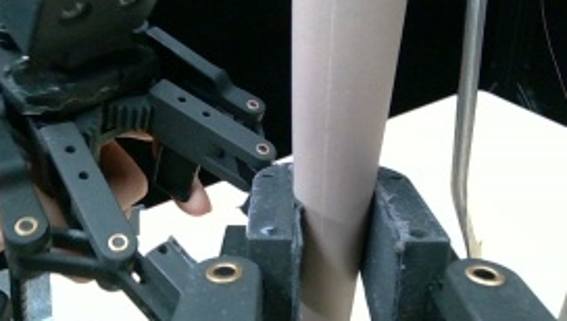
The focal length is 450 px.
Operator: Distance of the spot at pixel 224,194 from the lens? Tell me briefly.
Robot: It's about 519 mm away.
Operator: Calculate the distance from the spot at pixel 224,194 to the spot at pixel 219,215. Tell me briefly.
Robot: My estimate is 36 mm.
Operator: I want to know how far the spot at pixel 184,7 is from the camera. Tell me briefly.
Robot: 1013 mm.
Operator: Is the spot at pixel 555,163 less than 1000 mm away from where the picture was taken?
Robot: Yep.
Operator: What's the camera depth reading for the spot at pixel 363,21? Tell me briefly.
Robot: That's 68 mm.
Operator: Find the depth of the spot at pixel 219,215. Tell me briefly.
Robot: Around 488 mm.
